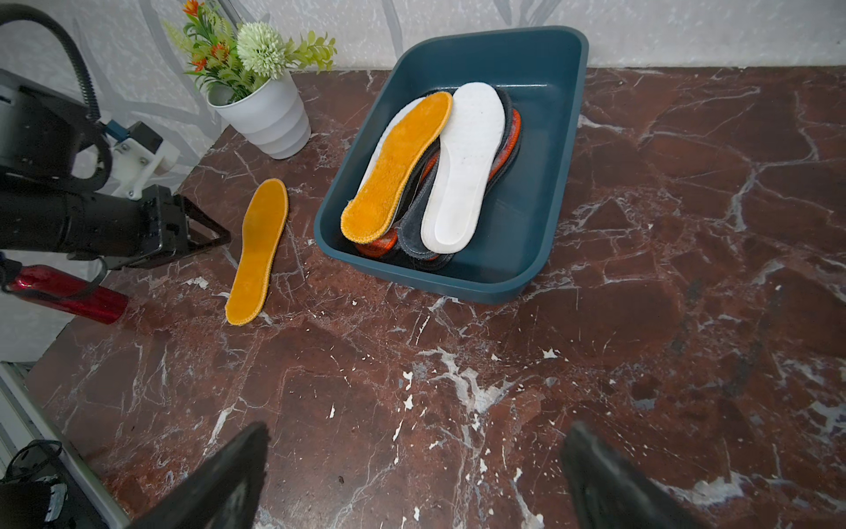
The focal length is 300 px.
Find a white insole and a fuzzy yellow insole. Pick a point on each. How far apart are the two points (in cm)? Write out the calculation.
White insole: pixel (471, 136), depth: about 35.8 cm
Fuzzy yellow insole: pixel (368, 214), depth: about 33.2 cm
Difference across the image: about 15.1 cm
Depth difference = 35.8 - 33.2 = 2.6 cm
Straight-line distance = sqrt(difference across the image^2 + depth difference^2) = sqrt(15.1^2 + 2.6^2) = 15.3 cm
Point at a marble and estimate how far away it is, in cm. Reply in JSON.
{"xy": [671, 335], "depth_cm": 26.0}
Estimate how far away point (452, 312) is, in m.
0.323
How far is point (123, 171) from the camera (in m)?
0.312
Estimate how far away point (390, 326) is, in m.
0.335
